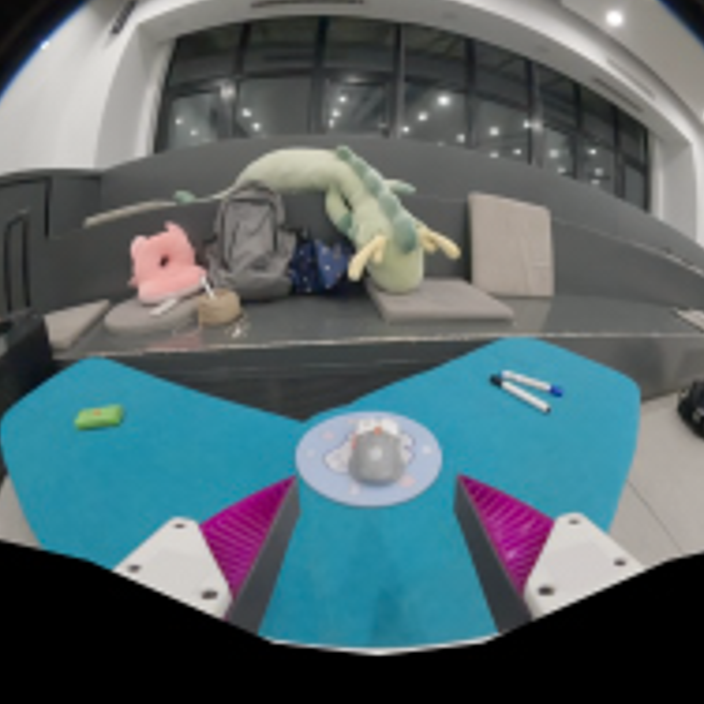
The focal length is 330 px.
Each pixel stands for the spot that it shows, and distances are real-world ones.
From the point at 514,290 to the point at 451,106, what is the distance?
2195 mm

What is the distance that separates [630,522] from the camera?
24.89 inches

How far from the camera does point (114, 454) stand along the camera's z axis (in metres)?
0.40

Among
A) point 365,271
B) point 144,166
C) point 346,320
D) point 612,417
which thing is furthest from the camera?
point 144,166

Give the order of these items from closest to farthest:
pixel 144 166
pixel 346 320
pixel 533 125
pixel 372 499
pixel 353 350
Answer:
pixel 372 499 < pixel 353 350 < pixel 346 320 < pixel 144 166 < pixel 533 125

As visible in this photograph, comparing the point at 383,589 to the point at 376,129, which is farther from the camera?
the point at 376,129

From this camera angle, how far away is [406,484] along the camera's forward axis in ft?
1.25

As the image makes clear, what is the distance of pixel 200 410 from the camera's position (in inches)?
21.22

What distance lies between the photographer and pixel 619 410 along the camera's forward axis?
20.21 inches

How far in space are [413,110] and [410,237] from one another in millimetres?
2249

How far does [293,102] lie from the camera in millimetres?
2153

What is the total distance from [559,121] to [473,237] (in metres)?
2.87

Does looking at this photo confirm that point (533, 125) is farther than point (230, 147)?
Yes

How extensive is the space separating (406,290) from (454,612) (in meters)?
1.02

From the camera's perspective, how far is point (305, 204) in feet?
3.94

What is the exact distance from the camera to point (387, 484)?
382mm

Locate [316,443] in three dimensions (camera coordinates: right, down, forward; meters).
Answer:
(-0.052, 0.131, 0.457)

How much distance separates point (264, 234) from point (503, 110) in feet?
9.55

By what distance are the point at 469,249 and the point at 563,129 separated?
2.84 m

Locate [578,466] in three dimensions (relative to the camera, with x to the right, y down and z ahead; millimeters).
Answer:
(341, 174, 388)

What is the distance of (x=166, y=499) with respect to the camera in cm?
34.1

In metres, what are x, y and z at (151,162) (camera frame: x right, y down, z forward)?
(-1.240, -1.136, 1.431)

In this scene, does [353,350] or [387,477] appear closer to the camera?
[387,477]
